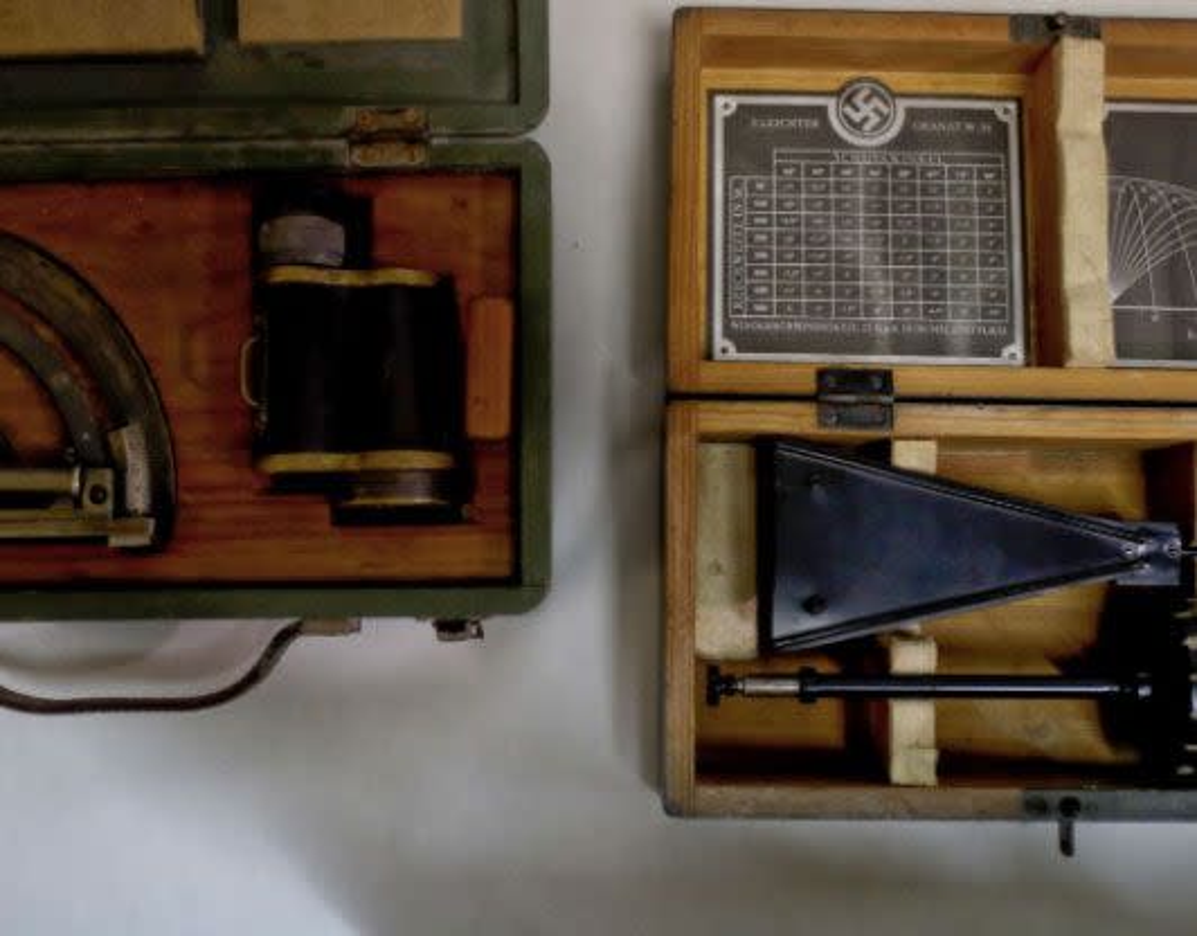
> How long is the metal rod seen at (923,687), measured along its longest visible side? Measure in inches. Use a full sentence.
At its longest, the metal rod seen at (923,687) measures roughly 6.8 inches.
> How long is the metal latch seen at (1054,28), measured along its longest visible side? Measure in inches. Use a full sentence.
At its longest, the metal latch seen at (1054,28) measures roughly 1.4 inches.
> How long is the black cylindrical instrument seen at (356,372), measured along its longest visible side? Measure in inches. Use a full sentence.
At its longest, the black cylindrical instrument seen at (356,372) measures roughly 5.0 inches.
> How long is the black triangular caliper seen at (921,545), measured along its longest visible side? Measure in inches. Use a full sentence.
At its longest, the black triangular caliper seen at (921,545) measures roughly 6.5 inches.
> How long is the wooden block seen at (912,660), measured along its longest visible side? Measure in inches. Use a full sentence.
At its longest, the wooden block seen at (912,660) measures roughly 5.4 inches.
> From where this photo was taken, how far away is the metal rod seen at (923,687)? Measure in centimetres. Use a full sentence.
The range from the camera to the metal rod seen at (923,687) is 71.9 centimetres.
